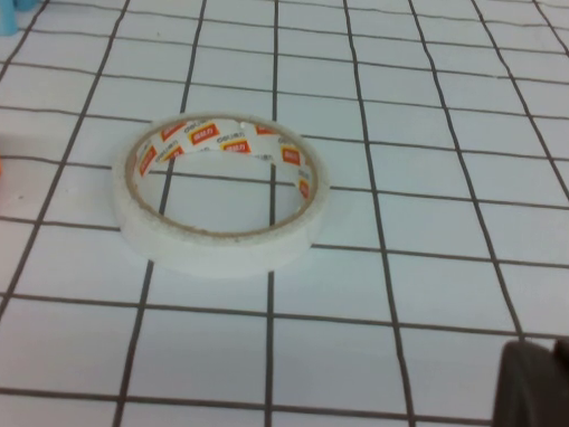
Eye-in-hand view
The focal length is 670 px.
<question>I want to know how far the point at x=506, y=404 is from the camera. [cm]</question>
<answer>About 11.0 cm from the camera.</answer>
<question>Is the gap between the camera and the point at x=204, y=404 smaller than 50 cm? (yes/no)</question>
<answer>yes</answer>
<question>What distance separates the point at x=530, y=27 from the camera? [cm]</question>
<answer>Its depth is about 48.6 cm.</answer>
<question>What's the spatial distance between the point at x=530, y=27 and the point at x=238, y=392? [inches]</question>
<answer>approx 14.6 in</answer>
